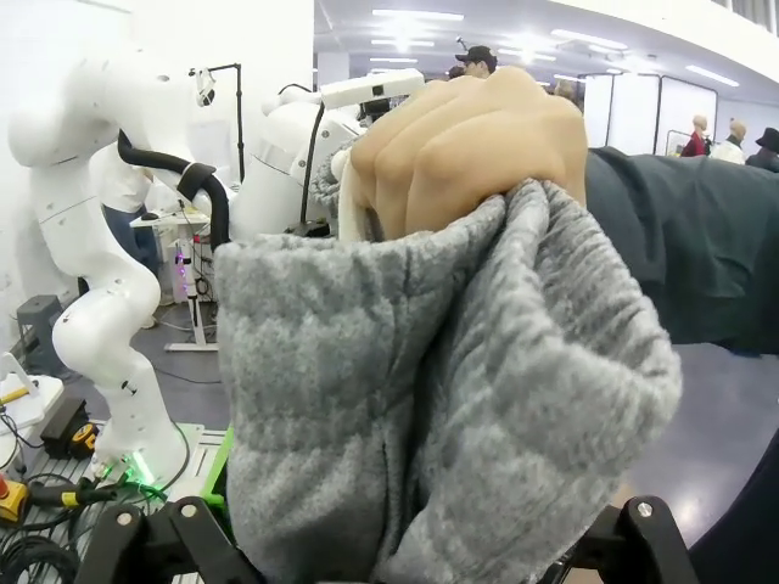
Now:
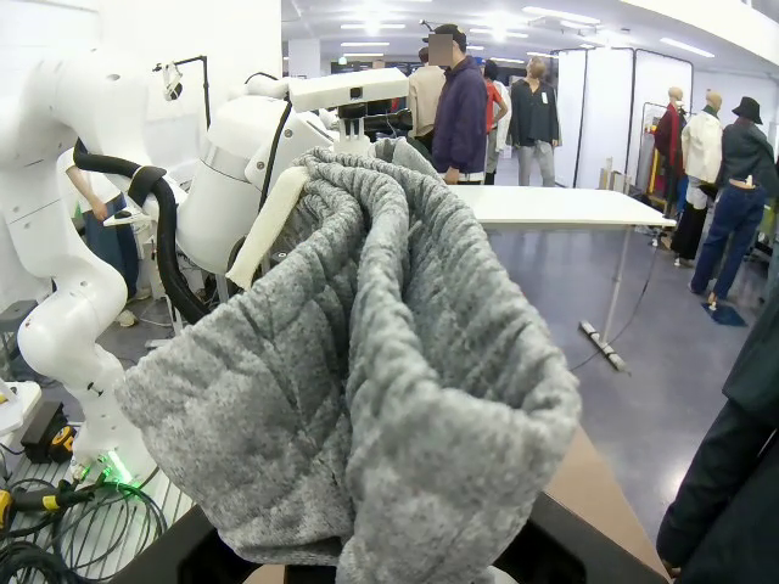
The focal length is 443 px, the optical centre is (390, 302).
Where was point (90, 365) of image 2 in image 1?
[124, 363]
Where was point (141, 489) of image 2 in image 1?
[163, 492]
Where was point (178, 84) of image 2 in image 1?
[211, 90]
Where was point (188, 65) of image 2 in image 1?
[221, 72]
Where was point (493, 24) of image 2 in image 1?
[522, 46]
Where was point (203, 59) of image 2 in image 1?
[237, 66]
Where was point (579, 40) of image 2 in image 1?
[607, 65]
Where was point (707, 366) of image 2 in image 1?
[722, 396]
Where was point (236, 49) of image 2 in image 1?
[268, 58]
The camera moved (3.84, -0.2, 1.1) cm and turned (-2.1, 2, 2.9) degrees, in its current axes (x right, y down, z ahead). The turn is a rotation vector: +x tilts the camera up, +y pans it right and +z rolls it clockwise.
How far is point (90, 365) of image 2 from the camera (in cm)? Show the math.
Match in image 1: (124, 363)
Lens distortion: too large to triangulate
Depth by eye ≈ 59.7 cm
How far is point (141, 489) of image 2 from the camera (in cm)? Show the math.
Match in image 1: (163, 492)
Lens distortion: too large to triangulate
Depth by eye ≈ 68.3 cm
